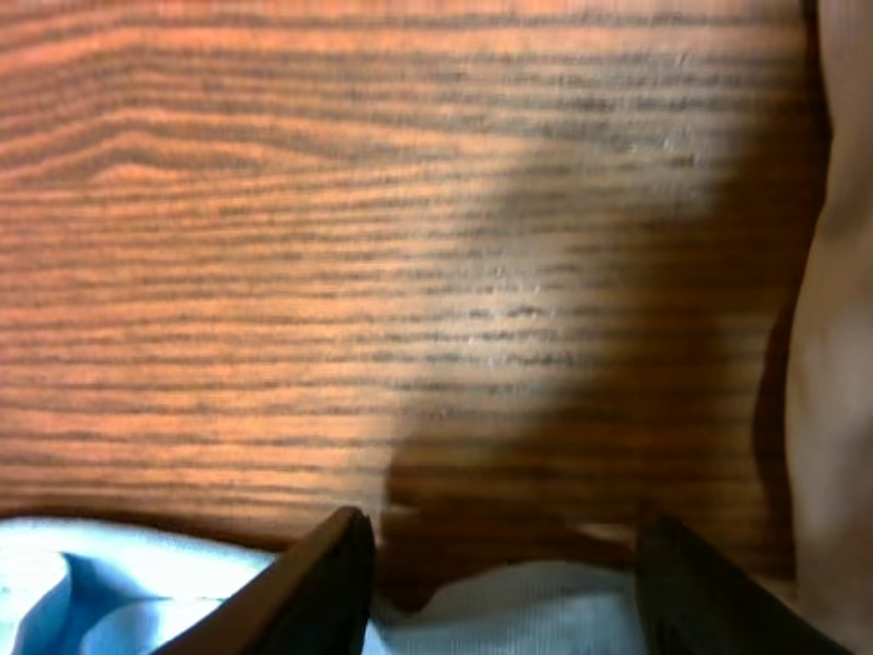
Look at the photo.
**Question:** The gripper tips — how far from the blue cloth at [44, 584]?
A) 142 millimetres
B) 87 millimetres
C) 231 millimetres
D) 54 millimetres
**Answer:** B

